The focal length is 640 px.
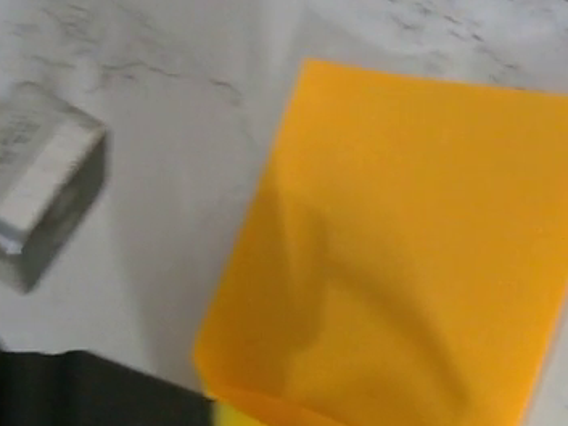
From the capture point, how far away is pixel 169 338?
0.21m

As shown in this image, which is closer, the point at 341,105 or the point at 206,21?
the point at 341,105

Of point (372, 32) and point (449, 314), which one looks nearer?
point (449, 314)

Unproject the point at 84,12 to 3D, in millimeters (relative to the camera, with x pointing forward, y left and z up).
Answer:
(283, 85, 85)

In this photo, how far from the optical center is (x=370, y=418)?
164 millimetres

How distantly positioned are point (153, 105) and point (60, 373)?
0.431 feet

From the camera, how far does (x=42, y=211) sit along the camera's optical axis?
0.15 m

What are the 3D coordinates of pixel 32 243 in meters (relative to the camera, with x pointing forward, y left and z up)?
(0.149, 0.058, -0.007)

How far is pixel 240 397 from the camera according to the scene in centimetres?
18.6

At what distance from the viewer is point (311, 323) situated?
182 mm

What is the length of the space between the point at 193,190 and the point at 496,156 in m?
0.10

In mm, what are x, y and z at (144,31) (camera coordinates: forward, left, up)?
(259, 54, 70)

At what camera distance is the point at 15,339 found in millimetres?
246

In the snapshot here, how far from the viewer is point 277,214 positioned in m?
0.20

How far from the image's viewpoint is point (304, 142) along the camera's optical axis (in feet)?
0.66

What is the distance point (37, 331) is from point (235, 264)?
92 mm

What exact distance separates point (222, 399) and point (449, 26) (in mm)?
129

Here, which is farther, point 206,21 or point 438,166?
point 206,21

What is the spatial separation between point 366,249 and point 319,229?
0.02 metres

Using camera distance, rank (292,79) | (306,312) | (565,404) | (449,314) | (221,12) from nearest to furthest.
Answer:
(565,404)
(449,314)
(306,312)
(292,79)
(221,12)

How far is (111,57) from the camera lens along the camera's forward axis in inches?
10.43

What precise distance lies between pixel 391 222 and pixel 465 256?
0.02 m

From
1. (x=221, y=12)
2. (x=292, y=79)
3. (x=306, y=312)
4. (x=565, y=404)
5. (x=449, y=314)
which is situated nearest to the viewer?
(x=565, y=404)
